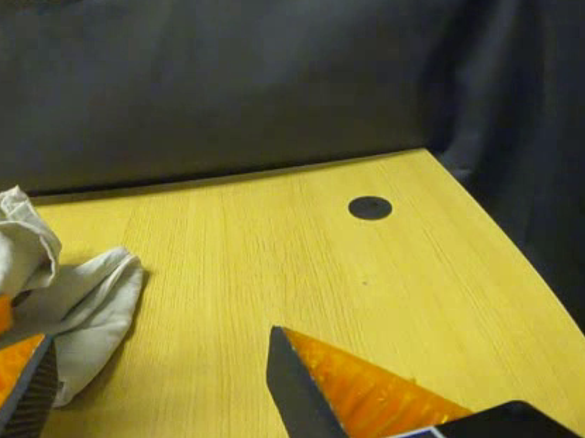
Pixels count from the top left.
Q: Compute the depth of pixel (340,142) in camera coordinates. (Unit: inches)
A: 25.8 in
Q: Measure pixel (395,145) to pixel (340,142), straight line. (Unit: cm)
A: 9.5 cm
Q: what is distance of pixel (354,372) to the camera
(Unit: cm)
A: 13.2 cm
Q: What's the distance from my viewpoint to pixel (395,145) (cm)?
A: 68.4 cm
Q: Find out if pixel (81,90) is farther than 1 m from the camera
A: Nope
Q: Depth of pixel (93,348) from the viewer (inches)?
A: 14.4 in
